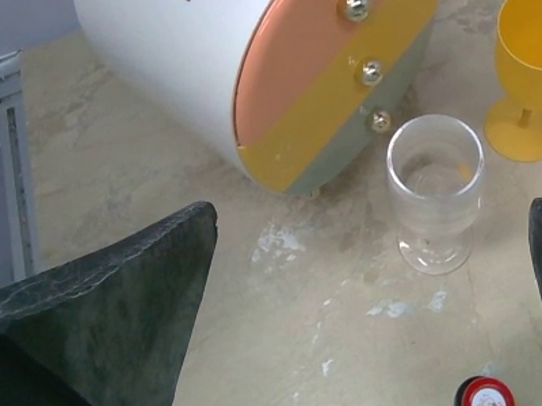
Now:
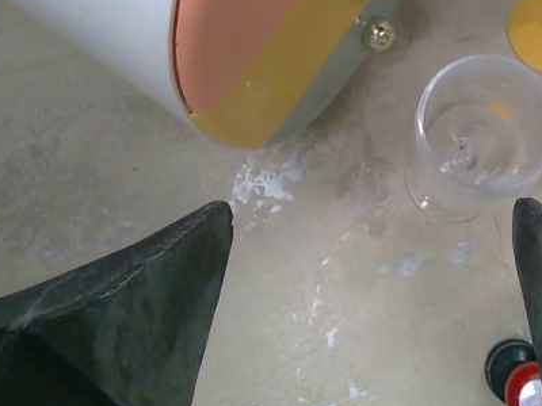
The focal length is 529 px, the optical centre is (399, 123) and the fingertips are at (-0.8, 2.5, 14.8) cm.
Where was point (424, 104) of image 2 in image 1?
[392, 148]
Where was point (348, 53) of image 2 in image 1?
[355, 133]
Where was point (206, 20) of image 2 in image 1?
[256, 85]
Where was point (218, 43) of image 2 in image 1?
[262, 99]
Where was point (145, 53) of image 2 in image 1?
[217, 103]
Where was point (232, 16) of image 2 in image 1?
[272, 84]
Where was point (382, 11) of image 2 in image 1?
[383, 105]
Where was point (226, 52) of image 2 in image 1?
[266, 106]
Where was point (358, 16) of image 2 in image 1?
[362, 104]
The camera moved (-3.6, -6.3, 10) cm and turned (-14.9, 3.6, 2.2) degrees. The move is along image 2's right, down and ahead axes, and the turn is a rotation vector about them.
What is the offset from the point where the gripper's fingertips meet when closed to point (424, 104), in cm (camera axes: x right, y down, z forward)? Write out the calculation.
Same point in image 1: (392, 148)
Lens distortion: small
Without the rotation = (392, 148) rotated by (14.9, -3.6, -2.2) degrees = (356, 9)
Disparity in y = 9 - 104 = -95 px
Pixels from centre = 9 - 123 = -114 px
Depth = (focal length * move down - pixels from centre * move ahead) / disparity = (529 * (-6.3) - (-114) * 10) / (-95) = (-3332.7 - (-1140)) / (-95) = -2192.7 / (-95) = 23.1 cm
Right of the camera = (x - centre x) * depth / focal length = (424 - 399) * 23.1 / 529 = 1.1 cm
Down from the camera = (y - centre y) * depth / focal length = (104 - 123) * 23.1 / 529 = -0.8 cm
From the fingertips = (right, down, depth) - fingertips = (1.1, -0.8, 23.1) - (-0.8, 2.5, 14.8) = (1.9, -3.3, 8.3) cm
Is that point where the fingertips would close? no
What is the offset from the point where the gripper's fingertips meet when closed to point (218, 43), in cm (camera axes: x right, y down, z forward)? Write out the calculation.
Same point in image 1: (262, 99)
Lens distortion: small
Without the rotation = (262, 99) rotated by (14.9, -3.6, -2.2) degrees = (215, -39)
Disparity in y = -39 - 43 = -82 px
Pixels from centre = -39 - 123 = -162 px
Depth = (focal length * move down - pixels from centre * move ahead) / disparity = (529 * (-6.3) - (-162) * 10) / (-82) = (-3332.7 - (-1620)) / (-82) = -1712.7 / (-82) = 20.9 cm
Right of the camera = (x - centre x) * depth / focal length = (218 - 399) * 20.9 / 529 = -7.2 cm
Down from the camera = (y - centre y) * depth / focal length = (43 - 123) * 20.9 / 529 = -3.2 cm
From the fingertips = (right, down, depth) - fingertips = (-7.2, -3.2, 20.9) - (-0.8, 2.5, 14.8) = (-6.4, -5.7, 6.1) cm
Is that point where the fingertips would close? no
